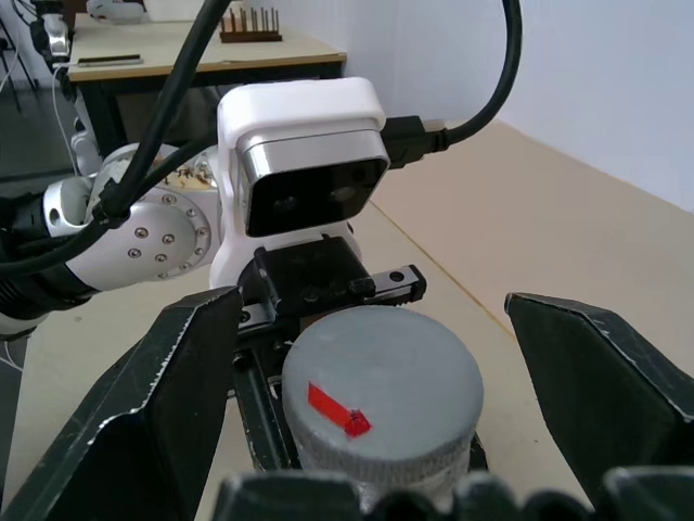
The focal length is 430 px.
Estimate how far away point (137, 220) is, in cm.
20.0
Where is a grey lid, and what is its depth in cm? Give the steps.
Location: (392, 364)
Edges: (283, 388), (481, 397)
Size in pixels = sqrt((481 - 283)^2 + (397 - 388)^2) = 198 px
Actual size ≈ 4.5 cm
Distance = focal length * actual size / size in pixels = 430 * 4.5 / 198 = 9.8 cm
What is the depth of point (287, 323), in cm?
13.8
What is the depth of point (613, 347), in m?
0.068
